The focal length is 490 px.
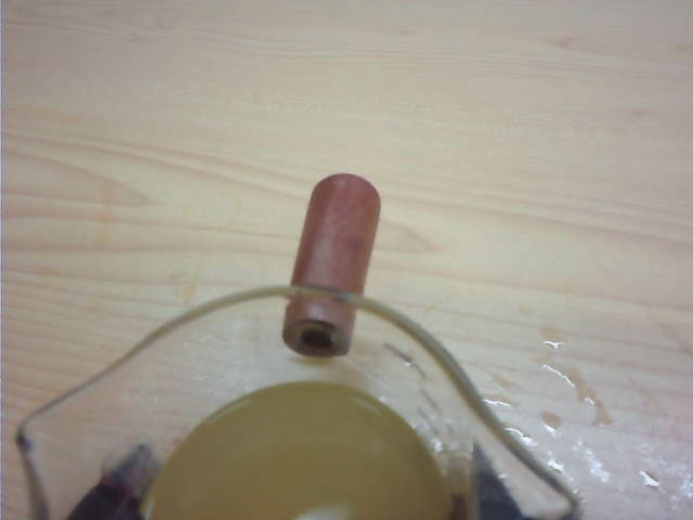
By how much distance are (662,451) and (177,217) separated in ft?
0.557

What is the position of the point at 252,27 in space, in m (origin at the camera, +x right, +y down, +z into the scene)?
(-0.066, -0.153, 0.327)

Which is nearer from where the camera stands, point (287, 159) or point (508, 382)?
point (508, 382)

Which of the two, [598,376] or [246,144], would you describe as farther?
[246,144]

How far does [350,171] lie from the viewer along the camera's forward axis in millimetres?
208

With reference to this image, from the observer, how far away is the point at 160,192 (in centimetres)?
19.9

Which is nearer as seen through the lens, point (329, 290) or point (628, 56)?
point (329, 290)

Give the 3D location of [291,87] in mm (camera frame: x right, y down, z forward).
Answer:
(-33, -92, 265)

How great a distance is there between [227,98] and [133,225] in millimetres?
103

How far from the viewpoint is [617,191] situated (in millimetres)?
196

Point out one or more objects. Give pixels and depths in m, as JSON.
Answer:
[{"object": "short brown handle", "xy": [330, 260], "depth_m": 0.104}]

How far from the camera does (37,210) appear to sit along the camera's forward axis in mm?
191

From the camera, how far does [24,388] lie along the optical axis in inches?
5.35

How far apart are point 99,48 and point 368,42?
166mm

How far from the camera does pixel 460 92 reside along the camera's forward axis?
0.258m

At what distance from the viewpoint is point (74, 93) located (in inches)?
10.28

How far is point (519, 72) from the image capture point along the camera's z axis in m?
0.274

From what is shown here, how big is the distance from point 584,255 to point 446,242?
0.047 meters
